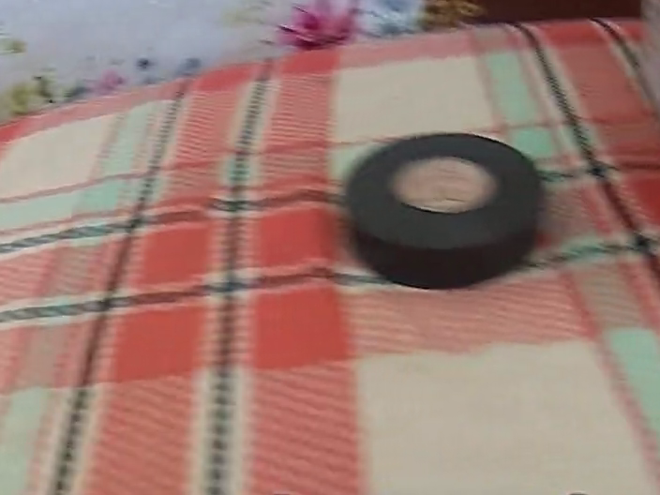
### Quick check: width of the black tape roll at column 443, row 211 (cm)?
6.9 centimeters

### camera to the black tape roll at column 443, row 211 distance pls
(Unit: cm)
24.6 centimeters

